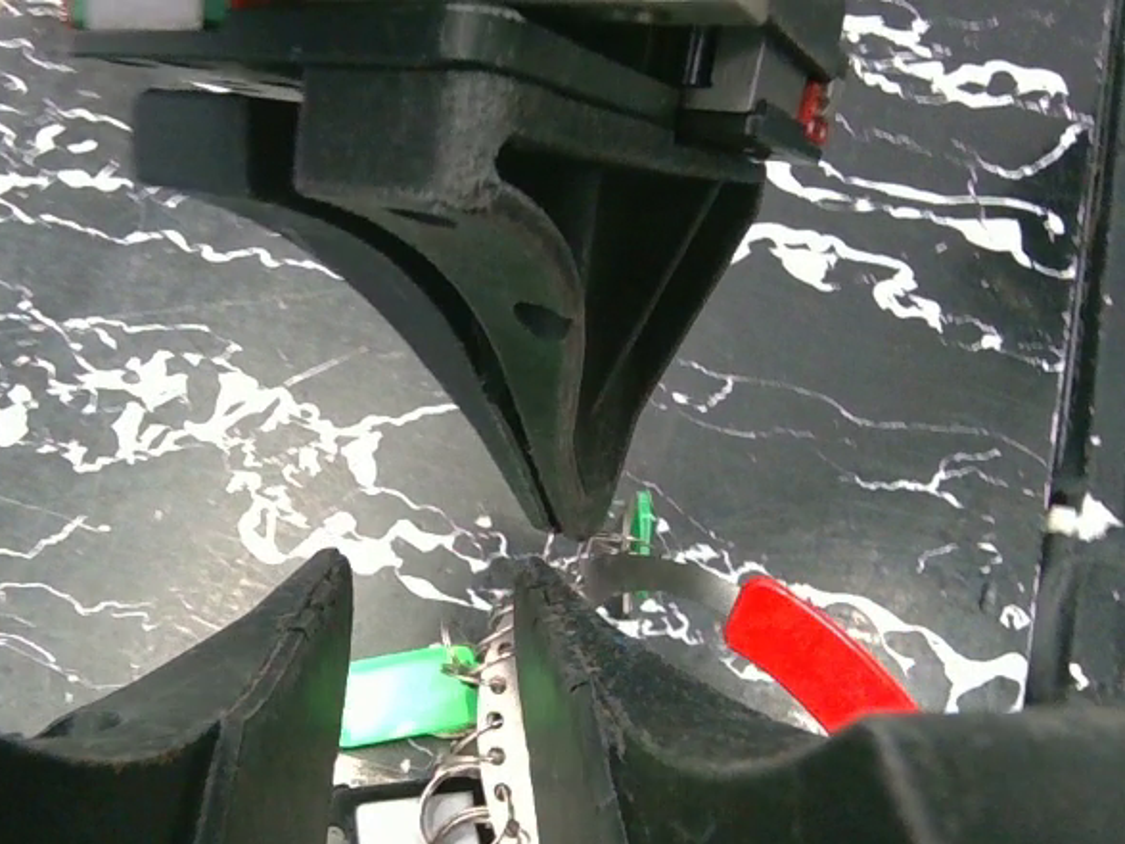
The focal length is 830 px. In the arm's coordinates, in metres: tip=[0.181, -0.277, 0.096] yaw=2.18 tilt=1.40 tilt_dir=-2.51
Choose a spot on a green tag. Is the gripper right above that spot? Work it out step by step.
Green tag: at (409, 701)
Spot straight below the gripper: (465, 678)
Error right in the image ≈ -0.015 m
Error up in the image ≈ -0.004 m
Image right, in the arm's axes = (cos(yaw), sin(yaw)) = (cos(2.18), sin(2.18)) = (-0.572, 0.820)
Image up, in the arm's axes = (-sin(yaw), cos(yaw)) = (-0.820, -0.572)
Move = error right · image right + error up · image up = -0.015 · (-0.572, 0.820) + (-0.004) · (-0.820, -0.572) = (0.012, -0.010) m
Goal = tip + move = (0.181, -0.277) + (0.012, -0.010) = (0.193, -0.287) m
Length of the move = √(0.012² + (-0.010)²) = 0.016 m
Lined up (within 0.02 m)? 0.016 < 0.02, so yes
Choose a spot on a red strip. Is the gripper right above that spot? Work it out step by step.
Red strip: at (782, 633)
Spot straight below the gripper: (465, 678)
Error right in the image ≈ 0.070 m
Error up in the image ≈ -0.003 m
Image right, in the arm's axes = (cos(yaw), sin(yaw)) = (cos(2.18), sin(2.18)) = (-0.572, 0.820)
Image up, in the arm's axes = (-sin(yaw), cos(yaw)) = (-0.820, -0.572)
Move = error right · image right + error up · image up = 0.070 · (-0.572, 0.820) + (-0.003) · (-0.820, -0.572) = (-0.038, 0.059) m
Goal = tip + move = (0.181, -0.277) + (-0.038, 0.059) = (0.143, -0.218) m
Length of the move = √((-0.038)² + 0.059²) = 0.070 m
Lined up (within 0.02 m)? 0.070 ≥ 0.02, so no
